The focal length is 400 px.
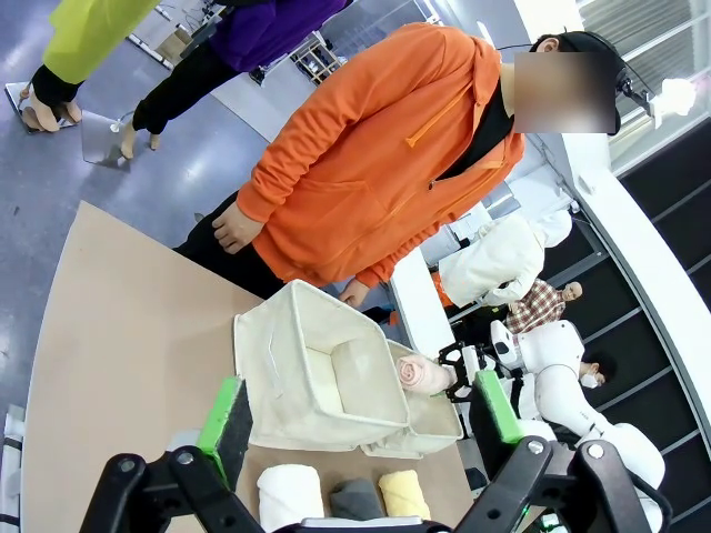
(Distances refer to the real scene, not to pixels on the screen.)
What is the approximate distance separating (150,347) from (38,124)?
146.2 cm

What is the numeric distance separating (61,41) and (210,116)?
1.605m

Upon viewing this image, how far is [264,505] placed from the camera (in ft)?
1.492

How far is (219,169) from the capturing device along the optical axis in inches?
94.47

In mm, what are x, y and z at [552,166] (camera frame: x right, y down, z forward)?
(2050, -1104, 3696)

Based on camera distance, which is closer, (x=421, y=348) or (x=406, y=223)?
(x=406, y=223)

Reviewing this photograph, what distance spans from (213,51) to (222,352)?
1.216 m

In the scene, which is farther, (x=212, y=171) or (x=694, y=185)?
(x=694, y=185)

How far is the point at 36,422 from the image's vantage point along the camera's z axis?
289 mm

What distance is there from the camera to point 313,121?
0.637m

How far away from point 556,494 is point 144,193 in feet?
6.509

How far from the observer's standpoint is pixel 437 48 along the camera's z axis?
586mm

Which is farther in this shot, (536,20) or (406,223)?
(536,20)

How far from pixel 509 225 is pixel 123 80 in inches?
95.16

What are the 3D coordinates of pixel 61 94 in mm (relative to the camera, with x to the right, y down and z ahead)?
(-1212, -741, 1237)

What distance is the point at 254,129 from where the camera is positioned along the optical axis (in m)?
3.141

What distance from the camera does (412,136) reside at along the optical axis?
2.144ft

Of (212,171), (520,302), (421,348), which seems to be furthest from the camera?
(520,302)

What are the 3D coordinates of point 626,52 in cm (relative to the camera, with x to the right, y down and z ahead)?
(292.2, -236.5, 312.9)

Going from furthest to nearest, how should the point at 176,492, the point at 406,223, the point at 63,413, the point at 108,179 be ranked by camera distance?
1. the point at 108,179
2. the point at 406,223
3. the point at 63,413
4. the point at 176,492

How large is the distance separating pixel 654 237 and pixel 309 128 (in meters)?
4.596

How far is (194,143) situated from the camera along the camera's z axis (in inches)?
90.08

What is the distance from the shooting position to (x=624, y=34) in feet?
9.841
